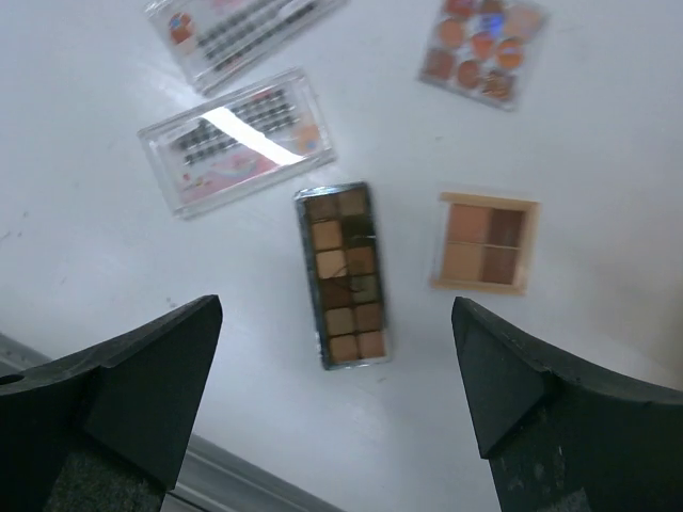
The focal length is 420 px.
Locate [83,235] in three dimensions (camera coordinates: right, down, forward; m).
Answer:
(-0.189, -0.013, 0.294)

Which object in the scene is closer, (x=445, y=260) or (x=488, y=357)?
(x=488, y=357)

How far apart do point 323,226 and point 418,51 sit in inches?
5.32

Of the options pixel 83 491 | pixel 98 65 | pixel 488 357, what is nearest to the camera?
pixel 83 491

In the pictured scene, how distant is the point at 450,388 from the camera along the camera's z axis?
1.033ft

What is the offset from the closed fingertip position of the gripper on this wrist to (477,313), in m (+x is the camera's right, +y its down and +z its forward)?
(0.043, -0.001, -0.026)

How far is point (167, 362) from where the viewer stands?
107mm

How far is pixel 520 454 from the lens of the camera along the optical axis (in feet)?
0.295

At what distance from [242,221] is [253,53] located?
11.3 centimetres

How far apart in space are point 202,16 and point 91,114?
0.330 ft

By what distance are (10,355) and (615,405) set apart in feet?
1.265

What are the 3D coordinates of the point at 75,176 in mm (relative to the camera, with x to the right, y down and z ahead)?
(-192, -53, 288)

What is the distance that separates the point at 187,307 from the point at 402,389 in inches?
8.82

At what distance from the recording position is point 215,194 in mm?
291

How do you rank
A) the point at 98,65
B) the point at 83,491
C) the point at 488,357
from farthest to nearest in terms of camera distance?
the point at 98,65 → the point at 488,357 → the point at 83,491

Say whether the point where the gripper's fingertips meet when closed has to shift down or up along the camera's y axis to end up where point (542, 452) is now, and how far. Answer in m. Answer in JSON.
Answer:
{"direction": "down", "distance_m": 0.019}

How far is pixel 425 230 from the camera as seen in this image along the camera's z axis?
0.298m

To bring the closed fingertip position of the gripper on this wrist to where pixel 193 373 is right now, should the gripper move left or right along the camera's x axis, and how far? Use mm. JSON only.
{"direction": "left", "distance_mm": 41}

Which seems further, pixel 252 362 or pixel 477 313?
pixel 252 362

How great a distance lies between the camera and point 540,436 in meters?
0.080

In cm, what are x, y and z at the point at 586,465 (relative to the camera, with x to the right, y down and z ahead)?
(3.7, 3.4, 6.5)

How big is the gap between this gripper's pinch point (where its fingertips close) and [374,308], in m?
0.156

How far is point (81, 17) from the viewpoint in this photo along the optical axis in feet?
0.899

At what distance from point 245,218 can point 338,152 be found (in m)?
0.080

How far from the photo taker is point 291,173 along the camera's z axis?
291mm

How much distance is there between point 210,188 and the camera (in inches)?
11.44

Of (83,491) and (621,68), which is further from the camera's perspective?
(621,68)
